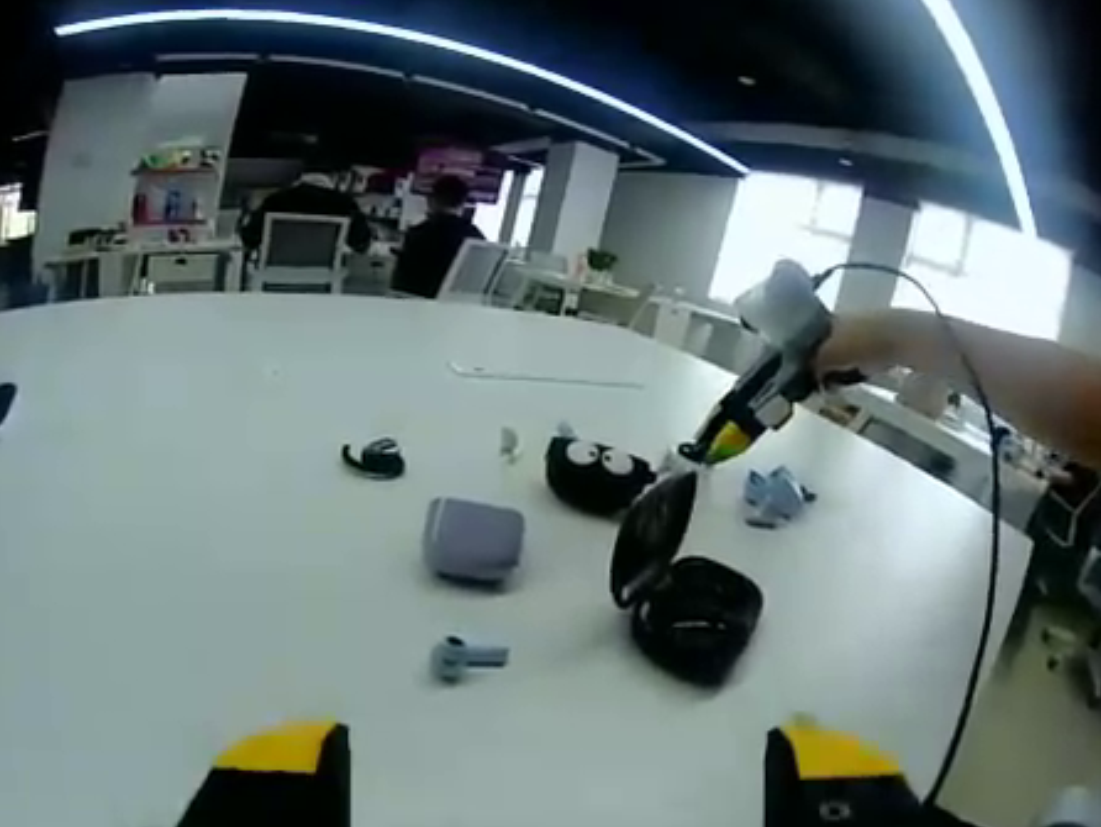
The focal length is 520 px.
(1) Find the real distance, not the image one, between the grey-blue earbud at (x=465, y=657) and the grey case at (x=475, y=536). Measure in centimeters.
Solution: 6.7 centimetres
(2) Which sits closer to the camera, the open black earbud case at (x=694, y=613) or the grey-blue earbud, in this frame?
Solution: The grey-blue earbud
(3) how wide would u say the grey case at (x=475, y=536) is
Measure in centimeters.
Solution: 4.8 centimetres
